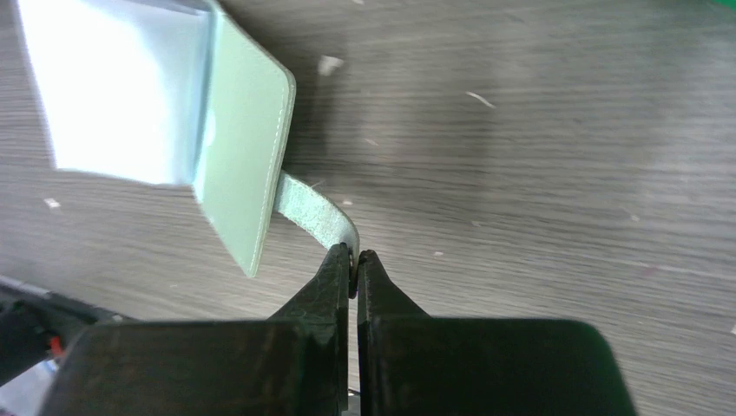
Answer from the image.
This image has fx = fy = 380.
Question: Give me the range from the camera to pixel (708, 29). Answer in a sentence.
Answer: The camera is 4.3 inches from pixel (708, 29).

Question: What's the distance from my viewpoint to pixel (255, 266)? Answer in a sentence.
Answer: The camera is 6.8 inches from pixel (255, 266).

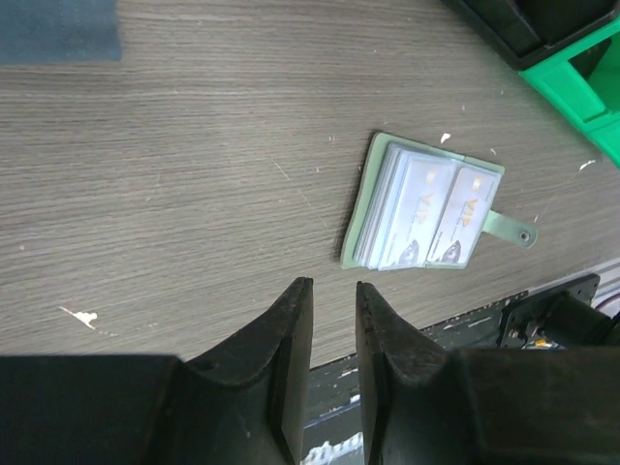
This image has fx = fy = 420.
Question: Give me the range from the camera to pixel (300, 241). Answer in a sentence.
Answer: The camera is 11.9 inches from pixel (300, 241).

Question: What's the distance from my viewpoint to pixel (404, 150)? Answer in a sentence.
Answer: The camera is 11.6 inches from pixel (404, 150).

